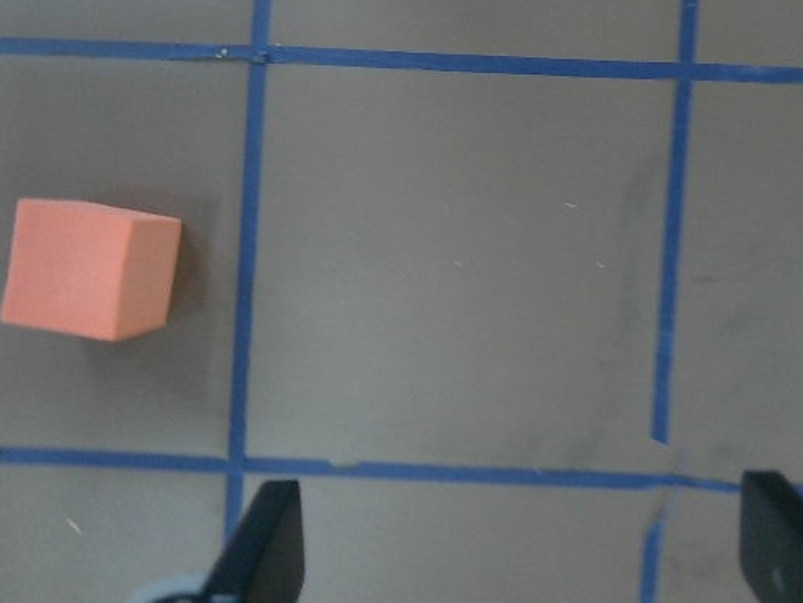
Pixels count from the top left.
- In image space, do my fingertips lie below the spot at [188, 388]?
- Yes.
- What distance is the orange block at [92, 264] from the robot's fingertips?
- 27.6 centimetres.
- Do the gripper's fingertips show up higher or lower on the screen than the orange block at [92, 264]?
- Lower.
